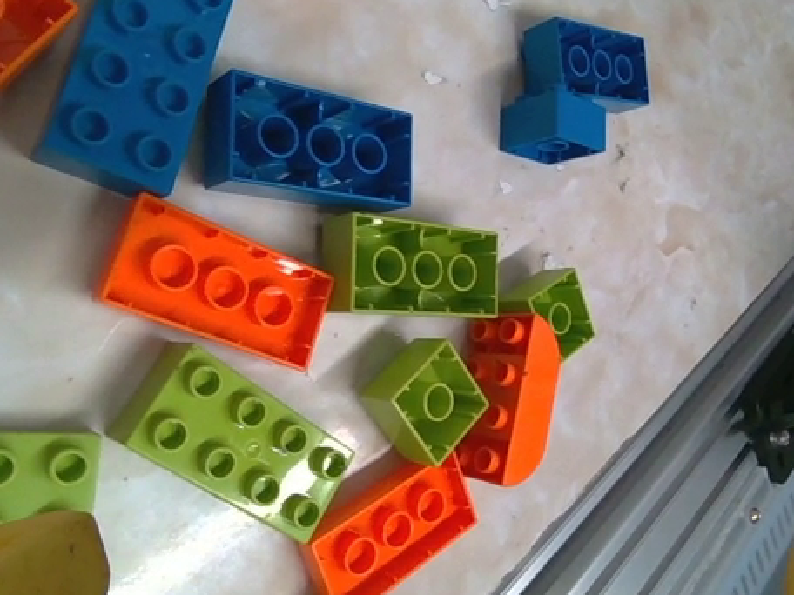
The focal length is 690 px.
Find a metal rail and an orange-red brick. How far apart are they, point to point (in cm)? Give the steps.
Metal rail: at (679, 472), depth ≈ 37.4 cm
Orange-red brick: at (218, 280), depth ≈ 20.1 cm
Gap across the image ≈ 22.0 cm
Depth gap = 37.4 - 20.1 = 17.3 cm
Distance = sqrt(gap across the image^2 + depth gap^2) = sqrt(22.0^2 + 17.3^2) = 28.0 cm
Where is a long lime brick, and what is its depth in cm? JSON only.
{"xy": [235, 441], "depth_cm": 19.1}
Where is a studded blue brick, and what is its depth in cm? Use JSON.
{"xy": [140, 63], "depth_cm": 17.7}
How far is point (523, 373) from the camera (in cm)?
24.9
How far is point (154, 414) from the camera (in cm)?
17.7
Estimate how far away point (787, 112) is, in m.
0.468
